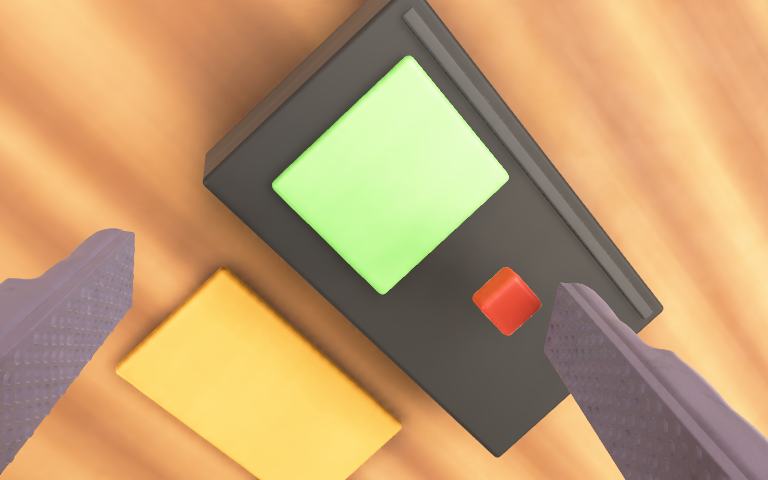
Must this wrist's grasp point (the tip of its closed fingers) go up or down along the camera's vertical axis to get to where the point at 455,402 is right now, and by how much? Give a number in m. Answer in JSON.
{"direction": "down", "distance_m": 0.045}

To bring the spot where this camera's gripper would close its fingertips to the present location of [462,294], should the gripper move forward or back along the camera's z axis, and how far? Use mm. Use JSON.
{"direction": "forward", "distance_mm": 34}

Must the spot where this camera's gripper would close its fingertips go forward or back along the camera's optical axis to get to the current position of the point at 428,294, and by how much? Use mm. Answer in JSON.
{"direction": "forward", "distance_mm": 31}

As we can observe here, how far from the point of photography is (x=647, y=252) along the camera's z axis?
1.006ft

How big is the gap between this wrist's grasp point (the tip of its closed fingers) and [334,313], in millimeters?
75

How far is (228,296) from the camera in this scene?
0.262 m

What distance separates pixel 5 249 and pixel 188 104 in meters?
0.085

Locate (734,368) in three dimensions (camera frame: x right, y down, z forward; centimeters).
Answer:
(17.8, 6.5, 34.1)

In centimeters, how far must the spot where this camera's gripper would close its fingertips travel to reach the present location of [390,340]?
4.1

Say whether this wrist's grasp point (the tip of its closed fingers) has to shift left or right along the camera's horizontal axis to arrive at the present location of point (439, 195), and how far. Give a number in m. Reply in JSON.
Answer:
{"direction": "right", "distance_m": 0.029}

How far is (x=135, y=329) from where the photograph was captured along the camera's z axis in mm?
264

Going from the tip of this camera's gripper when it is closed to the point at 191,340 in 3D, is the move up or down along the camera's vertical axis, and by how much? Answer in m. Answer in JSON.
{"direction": "down", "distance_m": 0.023}

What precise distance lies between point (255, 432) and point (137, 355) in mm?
60

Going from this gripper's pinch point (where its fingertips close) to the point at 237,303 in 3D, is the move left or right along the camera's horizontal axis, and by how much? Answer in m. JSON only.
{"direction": "left", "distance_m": 0.047}

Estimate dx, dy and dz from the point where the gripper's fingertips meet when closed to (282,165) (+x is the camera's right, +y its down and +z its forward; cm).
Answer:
(-2.1, -4.0, 0.5)

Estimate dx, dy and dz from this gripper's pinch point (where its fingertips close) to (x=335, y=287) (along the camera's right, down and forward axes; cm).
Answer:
(-0.6, 0.0, 2.2)

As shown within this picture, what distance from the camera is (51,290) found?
0.149 metres

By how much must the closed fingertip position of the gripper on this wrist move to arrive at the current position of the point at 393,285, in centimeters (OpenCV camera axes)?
(1.4, -0.1, 2.3)

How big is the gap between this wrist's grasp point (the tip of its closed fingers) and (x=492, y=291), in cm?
4.5

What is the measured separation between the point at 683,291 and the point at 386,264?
0.169 m
